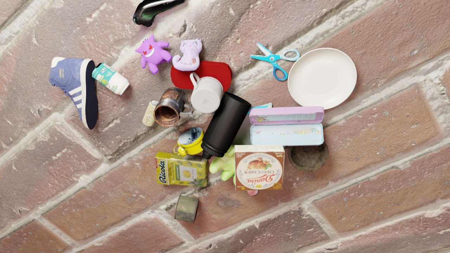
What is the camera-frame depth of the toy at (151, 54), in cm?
89.9
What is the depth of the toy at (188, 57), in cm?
87.2
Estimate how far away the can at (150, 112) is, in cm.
101.2
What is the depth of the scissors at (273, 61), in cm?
89.6
